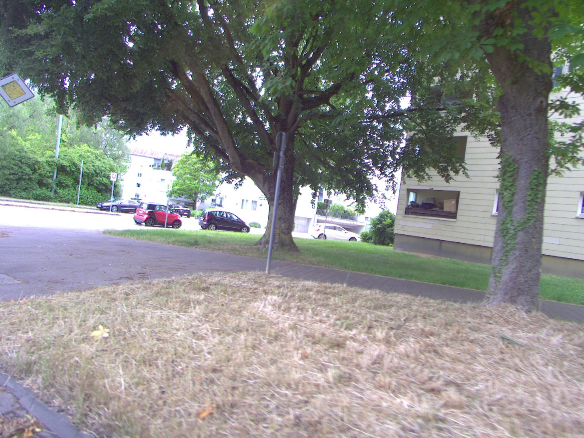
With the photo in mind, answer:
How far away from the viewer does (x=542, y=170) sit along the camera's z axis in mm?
4840

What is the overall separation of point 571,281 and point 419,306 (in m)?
10.2

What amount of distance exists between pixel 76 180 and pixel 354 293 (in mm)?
39203

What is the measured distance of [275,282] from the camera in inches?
252

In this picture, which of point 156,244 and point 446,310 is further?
point 156,244

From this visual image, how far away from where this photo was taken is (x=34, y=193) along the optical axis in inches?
1305

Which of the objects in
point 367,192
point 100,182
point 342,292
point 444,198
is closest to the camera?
point 342,292

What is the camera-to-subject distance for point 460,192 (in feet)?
61.8

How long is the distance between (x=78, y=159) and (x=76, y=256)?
3320 cm

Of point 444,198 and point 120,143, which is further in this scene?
point 120,143

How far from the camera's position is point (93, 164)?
38.2 meters

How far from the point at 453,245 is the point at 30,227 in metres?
18.0

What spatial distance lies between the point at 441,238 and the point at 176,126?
43.0 feet

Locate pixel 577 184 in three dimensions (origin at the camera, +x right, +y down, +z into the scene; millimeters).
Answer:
(11343, -1327, 13919)

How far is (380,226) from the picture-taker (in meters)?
23.8

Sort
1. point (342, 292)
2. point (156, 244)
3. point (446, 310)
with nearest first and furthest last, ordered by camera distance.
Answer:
point (446, 310)
point (342, 292)
point (156, 244)

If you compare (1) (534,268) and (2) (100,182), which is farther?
(2) (100,182)

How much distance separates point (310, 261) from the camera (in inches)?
431

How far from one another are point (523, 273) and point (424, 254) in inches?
511

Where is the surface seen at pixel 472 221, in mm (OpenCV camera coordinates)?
(8520, 111, 16669)

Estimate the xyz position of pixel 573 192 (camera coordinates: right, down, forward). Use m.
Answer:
(11.23, -1.02, 14.01)

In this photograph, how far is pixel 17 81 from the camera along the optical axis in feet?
20.5

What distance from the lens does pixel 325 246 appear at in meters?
18.2
